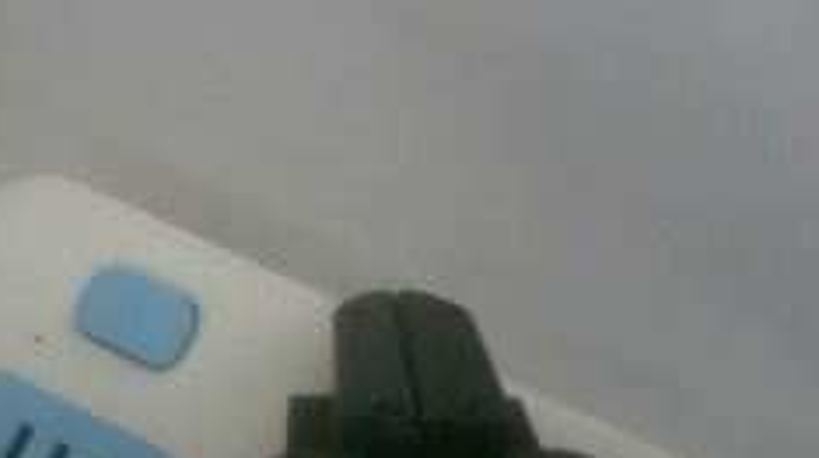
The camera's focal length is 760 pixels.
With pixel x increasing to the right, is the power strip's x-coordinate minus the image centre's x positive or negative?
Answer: negative
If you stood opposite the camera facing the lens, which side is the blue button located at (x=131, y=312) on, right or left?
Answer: right
